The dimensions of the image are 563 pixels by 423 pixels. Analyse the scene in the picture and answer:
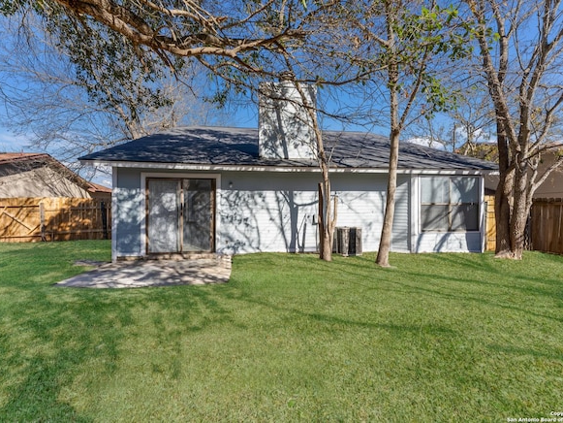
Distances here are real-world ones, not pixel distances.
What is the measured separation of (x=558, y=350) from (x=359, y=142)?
8.52m

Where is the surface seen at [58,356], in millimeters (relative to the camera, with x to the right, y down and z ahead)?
(-2048, 1332, 2696)

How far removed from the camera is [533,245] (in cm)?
884

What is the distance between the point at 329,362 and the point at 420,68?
422 cm

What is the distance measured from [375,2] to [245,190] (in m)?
5.13

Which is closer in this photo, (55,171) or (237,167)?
(237,167)

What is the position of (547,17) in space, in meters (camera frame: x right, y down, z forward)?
(5.64, -4.10, 6.22)

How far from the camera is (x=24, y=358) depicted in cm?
266

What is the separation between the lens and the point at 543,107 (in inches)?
284

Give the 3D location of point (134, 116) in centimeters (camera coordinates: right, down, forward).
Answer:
(-287, -184, 572)

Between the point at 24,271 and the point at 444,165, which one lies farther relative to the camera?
the point at 444,165

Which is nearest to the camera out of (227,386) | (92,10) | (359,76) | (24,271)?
(227,386)

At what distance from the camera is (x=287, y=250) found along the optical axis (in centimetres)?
833

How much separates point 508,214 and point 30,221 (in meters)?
16.7

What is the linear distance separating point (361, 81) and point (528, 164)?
604 centimetres

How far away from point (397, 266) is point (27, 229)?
14.0 metres

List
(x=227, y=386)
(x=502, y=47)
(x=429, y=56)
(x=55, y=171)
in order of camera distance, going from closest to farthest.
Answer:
(x=227, y=386) → (x=429, y=56) → (x=502, y=47) → (x=55, y=171)

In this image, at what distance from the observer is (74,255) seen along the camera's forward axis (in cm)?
811

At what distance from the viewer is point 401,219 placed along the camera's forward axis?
849cm

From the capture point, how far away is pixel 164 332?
320 cm

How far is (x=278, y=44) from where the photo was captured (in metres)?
3.95

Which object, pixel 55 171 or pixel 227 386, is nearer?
pixel 227 386

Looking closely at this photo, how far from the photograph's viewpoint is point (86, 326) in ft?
11.0
